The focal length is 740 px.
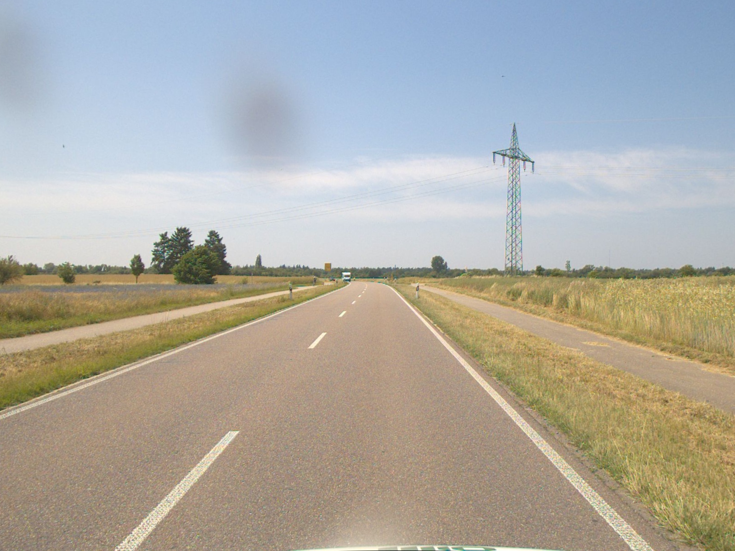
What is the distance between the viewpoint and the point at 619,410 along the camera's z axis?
803 cm

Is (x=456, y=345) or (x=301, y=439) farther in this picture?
(x=456, y=345)

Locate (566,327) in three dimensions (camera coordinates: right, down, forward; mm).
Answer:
(7106, 1773, 26209)

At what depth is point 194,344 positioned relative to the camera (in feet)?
57.0

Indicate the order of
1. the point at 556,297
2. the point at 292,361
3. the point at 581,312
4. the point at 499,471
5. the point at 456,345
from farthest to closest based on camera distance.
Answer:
the point at 556,297, the point at 581,312, the point at 456,345, the point at 292,361, the point at 499,471

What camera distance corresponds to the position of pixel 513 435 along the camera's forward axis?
709 cm

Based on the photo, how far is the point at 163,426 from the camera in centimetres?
764

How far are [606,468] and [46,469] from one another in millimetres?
4474

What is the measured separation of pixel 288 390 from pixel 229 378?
1688mm

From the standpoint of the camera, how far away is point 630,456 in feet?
19.7

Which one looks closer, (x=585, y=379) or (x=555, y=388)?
(x=555, y=388)

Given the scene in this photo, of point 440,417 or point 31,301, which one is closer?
point 440,417

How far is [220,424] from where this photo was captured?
303 inches

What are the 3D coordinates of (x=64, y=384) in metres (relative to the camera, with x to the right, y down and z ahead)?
(-4.32, 1.48, 10.78)

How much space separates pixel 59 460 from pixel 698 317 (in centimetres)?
1709

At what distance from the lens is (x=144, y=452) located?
6.50 m

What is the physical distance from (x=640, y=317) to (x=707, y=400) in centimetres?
1312

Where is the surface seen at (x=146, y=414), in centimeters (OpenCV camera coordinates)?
(-245, 147, 834)

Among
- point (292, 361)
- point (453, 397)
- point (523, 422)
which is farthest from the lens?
point (292, 361)

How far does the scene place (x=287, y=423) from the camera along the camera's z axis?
781cm

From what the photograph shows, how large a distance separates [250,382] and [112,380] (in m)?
2.26

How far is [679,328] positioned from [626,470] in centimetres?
1555

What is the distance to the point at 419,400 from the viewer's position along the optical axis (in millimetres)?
9106
